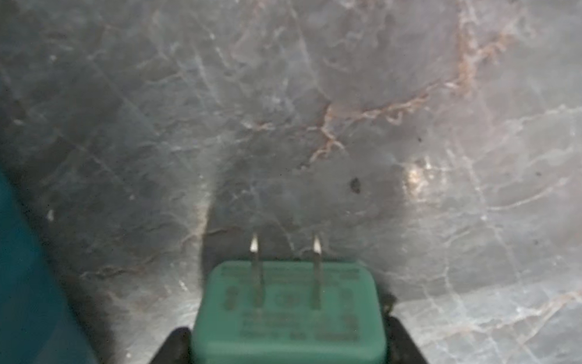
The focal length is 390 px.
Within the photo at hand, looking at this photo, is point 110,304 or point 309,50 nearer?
point 309,50

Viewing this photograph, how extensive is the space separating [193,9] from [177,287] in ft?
0.228

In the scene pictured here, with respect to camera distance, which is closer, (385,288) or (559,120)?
(559,120)

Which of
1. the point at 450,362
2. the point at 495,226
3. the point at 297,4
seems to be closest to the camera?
the point at 297,4

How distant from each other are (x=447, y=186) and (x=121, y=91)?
0.256 feet

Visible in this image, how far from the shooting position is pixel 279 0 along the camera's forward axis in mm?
76

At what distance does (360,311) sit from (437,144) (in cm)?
3.9

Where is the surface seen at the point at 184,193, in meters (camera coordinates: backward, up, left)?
(-0.097, -0.002, 0.027)

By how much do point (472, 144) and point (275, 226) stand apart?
50mm

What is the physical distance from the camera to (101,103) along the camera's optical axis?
0.088m

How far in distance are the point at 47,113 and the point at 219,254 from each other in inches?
2.07

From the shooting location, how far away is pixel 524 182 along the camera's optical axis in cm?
9.2

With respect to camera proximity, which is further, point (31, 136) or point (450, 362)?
point (450, 362)

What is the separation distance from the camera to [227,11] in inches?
3.06

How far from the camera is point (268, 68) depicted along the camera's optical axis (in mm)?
83

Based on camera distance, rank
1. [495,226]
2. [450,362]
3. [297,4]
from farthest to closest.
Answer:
[450,362] → [495,226] → [297,4]

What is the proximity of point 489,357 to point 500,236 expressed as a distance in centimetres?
3.8

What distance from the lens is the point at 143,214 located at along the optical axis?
3.96 inches

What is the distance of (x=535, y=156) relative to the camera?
8.9 centimetres

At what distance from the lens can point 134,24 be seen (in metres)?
0.080

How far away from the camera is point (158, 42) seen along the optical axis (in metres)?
0.081

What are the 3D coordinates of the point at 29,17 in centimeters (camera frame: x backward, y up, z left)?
(-8.0, 3.3, 5.6)

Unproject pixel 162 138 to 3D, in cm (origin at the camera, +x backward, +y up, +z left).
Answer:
(-9.1, 1.0, 3.0)
